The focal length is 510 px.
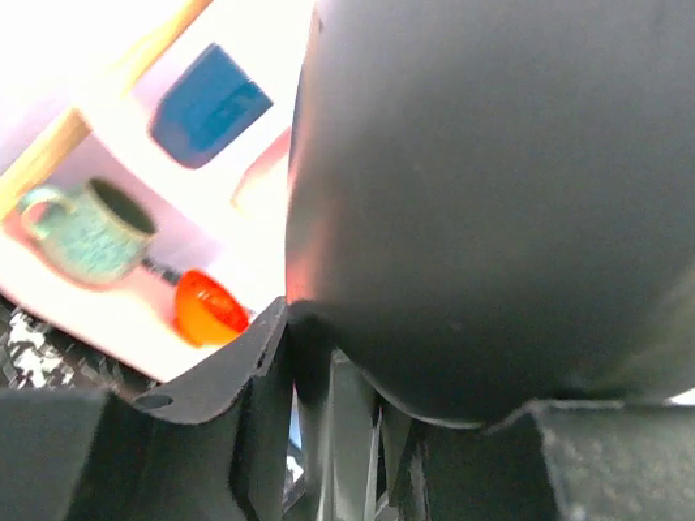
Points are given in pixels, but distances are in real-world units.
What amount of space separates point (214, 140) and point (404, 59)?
0.453m

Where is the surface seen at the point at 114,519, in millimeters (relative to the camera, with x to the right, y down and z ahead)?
(-17, 19, 37)

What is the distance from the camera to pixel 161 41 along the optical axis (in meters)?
0.452

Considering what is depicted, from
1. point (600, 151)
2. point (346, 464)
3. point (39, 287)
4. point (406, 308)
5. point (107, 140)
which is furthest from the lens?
point (39, 287)

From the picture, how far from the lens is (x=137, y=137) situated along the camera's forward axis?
45.5cm

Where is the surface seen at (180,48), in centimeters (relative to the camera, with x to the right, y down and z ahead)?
(-19.5, -24.8, 58.3)

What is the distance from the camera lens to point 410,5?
60 millimetres

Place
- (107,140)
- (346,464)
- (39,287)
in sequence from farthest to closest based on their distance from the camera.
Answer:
(39,287)
(107,140)
(346,464)

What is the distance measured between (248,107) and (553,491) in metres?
0.482

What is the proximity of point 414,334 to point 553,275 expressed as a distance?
0.021 meters

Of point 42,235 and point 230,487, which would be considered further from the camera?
point 42,235

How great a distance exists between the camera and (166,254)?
0.780 metres

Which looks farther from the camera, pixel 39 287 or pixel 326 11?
pixel 39 287

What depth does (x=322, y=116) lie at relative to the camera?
0.076m

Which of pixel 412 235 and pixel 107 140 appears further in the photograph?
pixel 107 140

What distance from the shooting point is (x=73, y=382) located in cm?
45.9

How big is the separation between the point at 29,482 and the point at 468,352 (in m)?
0.046

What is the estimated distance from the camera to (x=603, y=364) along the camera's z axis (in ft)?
0.174

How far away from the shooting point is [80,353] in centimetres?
49.4

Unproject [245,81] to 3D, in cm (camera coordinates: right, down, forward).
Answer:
(-9.3, -16.5, 46.0)

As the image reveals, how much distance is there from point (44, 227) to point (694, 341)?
1.784 feet

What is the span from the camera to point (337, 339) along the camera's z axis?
0.275ft

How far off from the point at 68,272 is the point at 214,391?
0.496 meters
